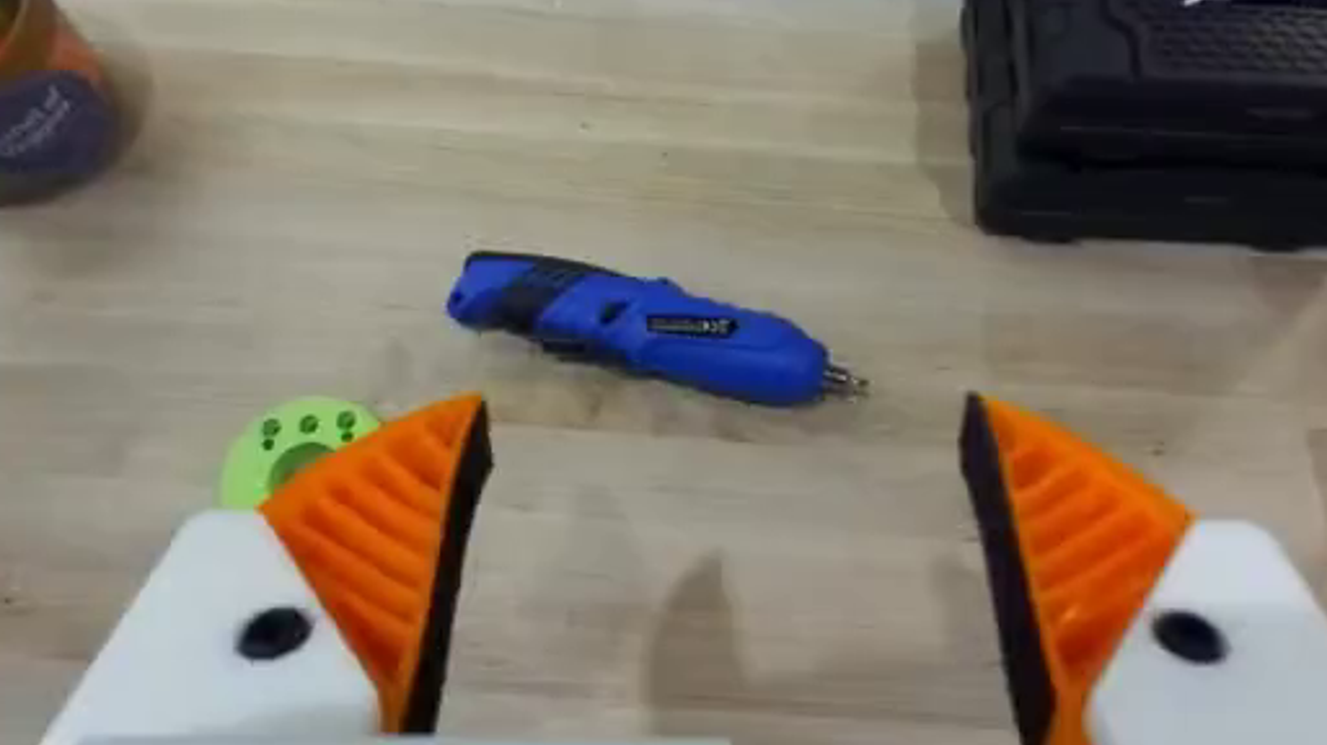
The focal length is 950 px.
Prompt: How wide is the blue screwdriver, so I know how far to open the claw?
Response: Close to 5.3 centimeters.

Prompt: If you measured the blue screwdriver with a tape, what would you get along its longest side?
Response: I'd say 22.1 centimeters.

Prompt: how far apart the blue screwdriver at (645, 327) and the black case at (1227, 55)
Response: Looks like 31.1 centimeters.

